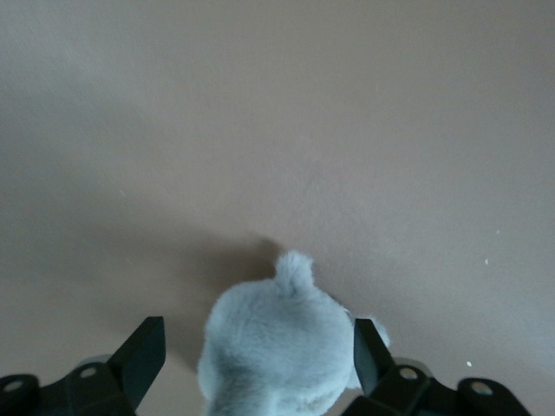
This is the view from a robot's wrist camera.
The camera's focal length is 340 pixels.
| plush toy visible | yes |
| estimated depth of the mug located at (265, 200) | not in frame |
